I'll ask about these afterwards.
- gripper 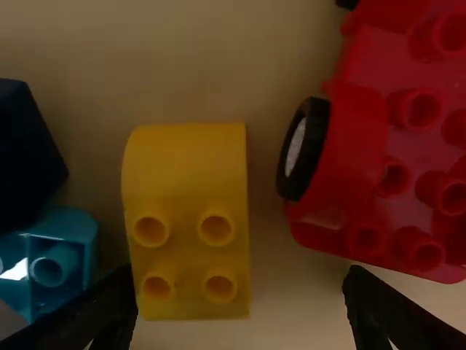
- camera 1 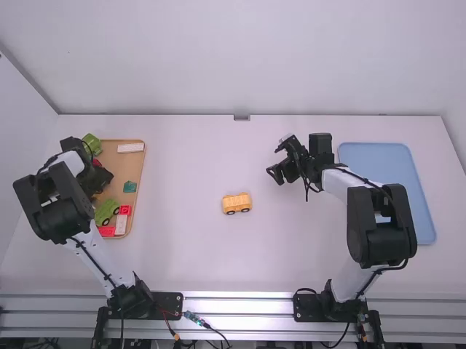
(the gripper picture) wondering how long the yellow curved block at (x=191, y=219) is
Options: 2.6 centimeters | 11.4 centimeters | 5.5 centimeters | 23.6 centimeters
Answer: 5.5 centimeters
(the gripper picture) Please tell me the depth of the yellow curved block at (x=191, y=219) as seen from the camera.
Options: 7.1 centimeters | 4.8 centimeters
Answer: 7.1 centimeters
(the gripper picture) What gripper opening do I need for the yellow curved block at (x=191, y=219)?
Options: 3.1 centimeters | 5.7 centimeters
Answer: 3.1 centimeters
